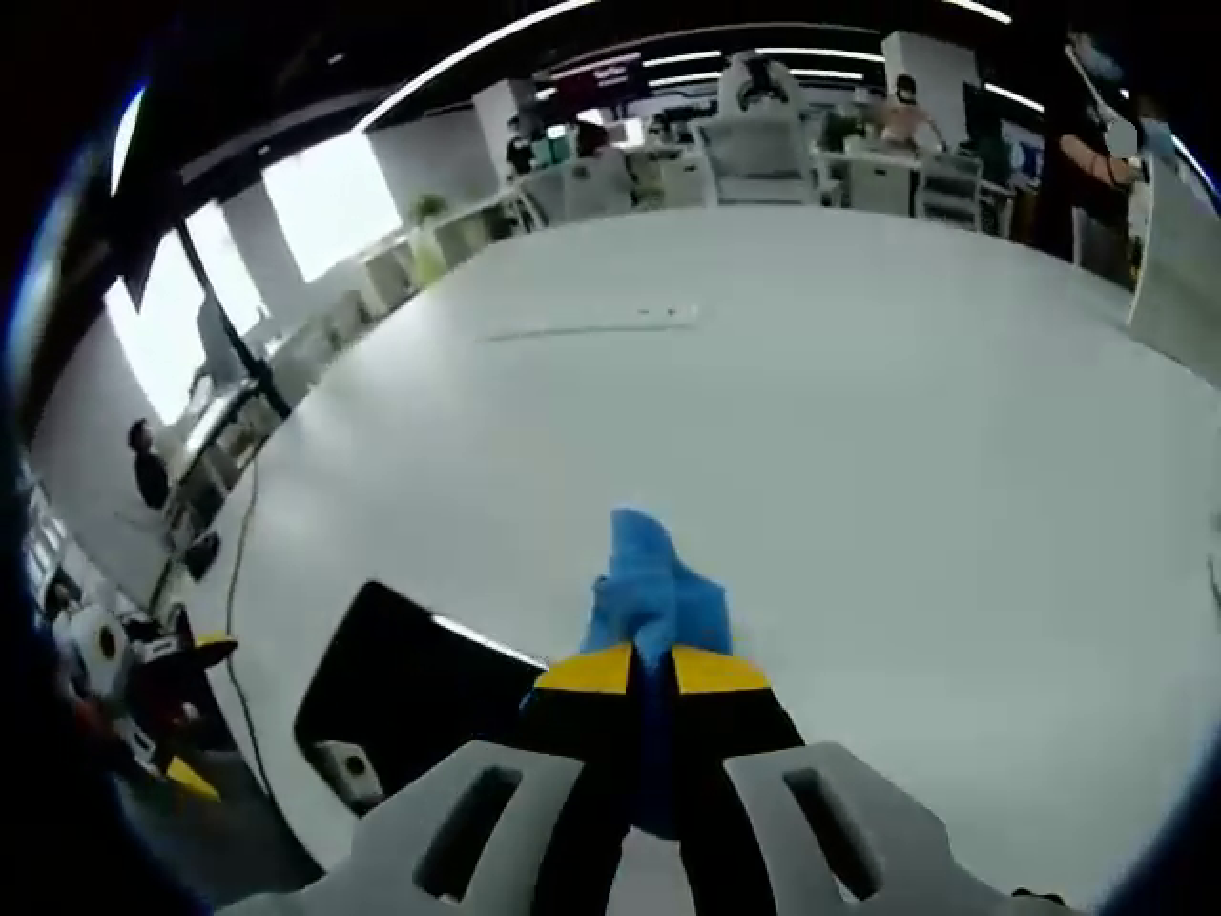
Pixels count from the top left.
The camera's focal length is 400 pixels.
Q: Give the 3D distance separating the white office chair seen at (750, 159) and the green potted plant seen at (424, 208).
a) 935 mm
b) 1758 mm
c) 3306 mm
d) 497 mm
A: c
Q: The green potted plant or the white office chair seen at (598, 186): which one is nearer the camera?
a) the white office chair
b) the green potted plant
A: a
